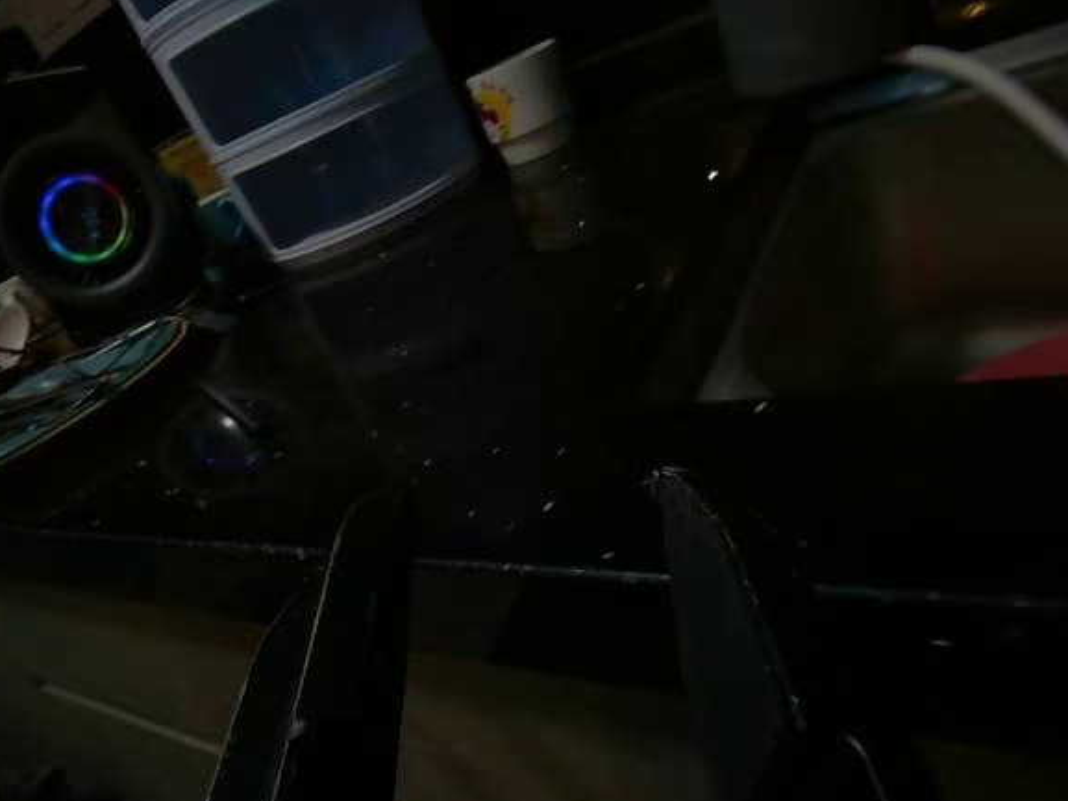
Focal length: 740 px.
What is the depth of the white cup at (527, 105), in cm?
61.5
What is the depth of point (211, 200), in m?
0.739
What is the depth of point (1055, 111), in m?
0.422
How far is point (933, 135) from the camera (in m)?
0.461
